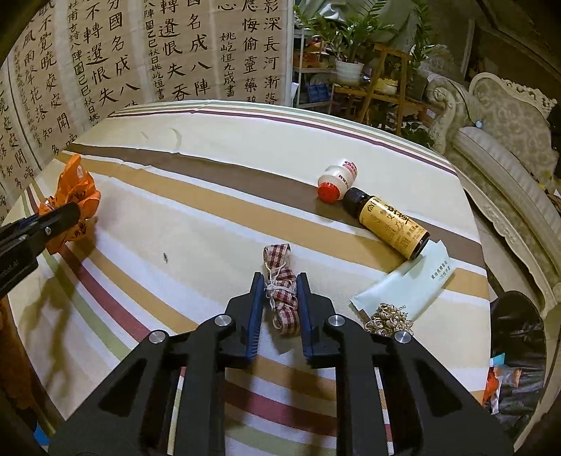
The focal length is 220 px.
### Is it the case that the surface at (260, 134) lies farther from the camera than the surface at (170, 207)?
Yes

### camera to the surface at (433, 142) distance pls
(in millimetres) Leave out the unit.
1076

### Farther one, the surface at (423, 320) or the surface at (159, 83)?
surface at (159, 83)

### camera to the surface at (353, 118) distance pls
(in millimetres) Leave out the unit.
1122

### camera to the surface at (310, 78) distance pls
(in millimetres) Leave out the unit.
1081

